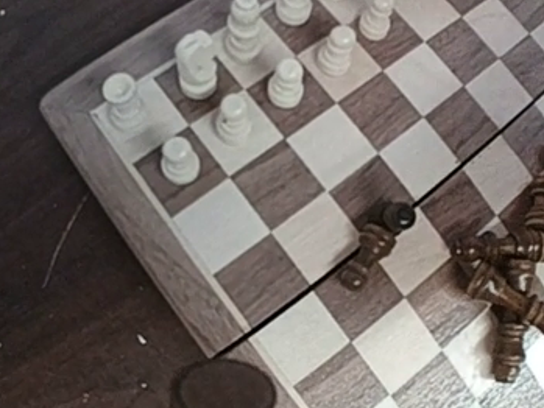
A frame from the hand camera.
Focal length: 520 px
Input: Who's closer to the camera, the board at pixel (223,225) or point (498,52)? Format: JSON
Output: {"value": "board at pixel (223,225)"}
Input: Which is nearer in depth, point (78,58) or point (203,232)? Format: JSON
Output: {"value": "point (203,232)"}
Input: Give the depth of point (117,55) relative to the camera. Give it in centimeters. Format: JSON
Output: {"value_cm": 23.5}
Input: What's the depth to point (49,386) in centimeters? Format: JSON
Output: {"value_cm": 22.2}
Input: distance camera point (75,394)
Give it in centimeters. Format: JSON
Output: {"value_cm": 22.2}
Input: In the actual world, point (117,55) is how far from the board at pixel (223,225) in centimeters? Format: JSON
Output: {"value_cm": 9.6}
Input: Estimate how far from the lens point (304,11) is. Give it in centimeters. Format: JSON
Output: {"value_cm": 24.0}
